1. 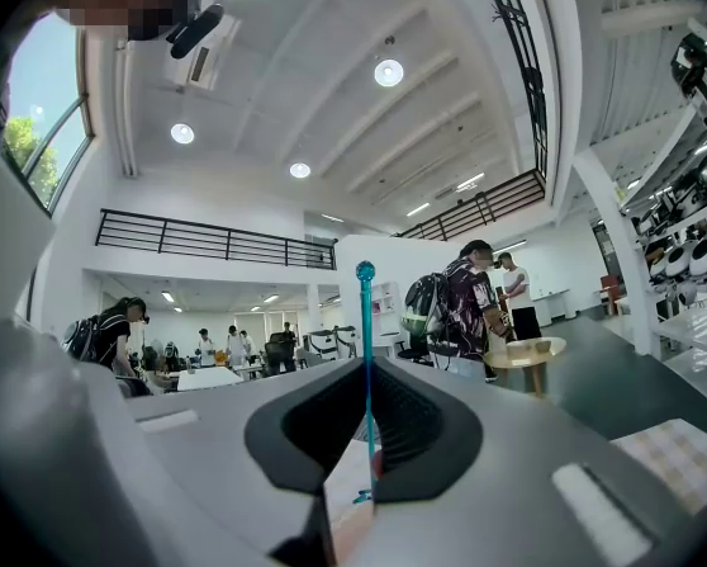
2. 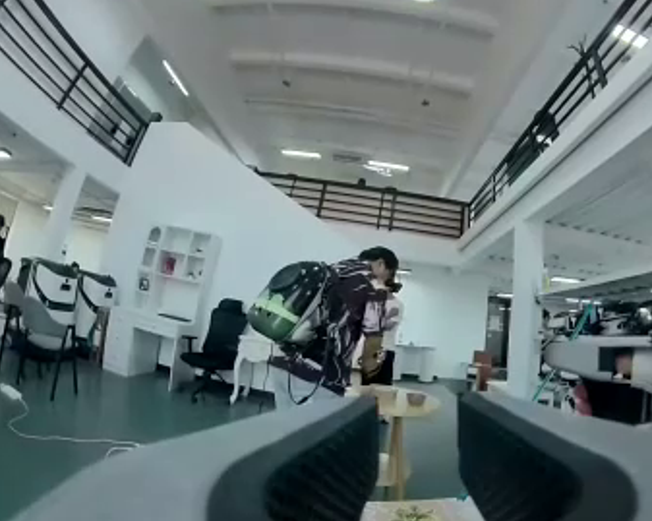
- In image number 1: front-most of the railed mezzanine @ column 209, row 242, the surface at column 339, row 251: The railed mezzanine @ column 209, row 242.
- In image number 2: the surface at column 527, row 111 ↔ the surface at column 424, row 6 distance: 2.69m.
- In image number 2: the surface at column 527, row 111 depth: 4.21m.
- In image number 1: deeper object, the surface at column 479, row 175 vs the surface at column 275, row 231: The surface at column 479, row 175.
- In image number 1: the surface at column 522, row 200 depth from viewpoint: 3.30m.
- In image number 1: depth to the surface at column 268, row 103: 3.25m.
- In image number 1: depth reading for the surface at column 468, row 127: 4.10m.
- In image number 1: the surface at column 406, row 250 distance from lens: 3.92m.
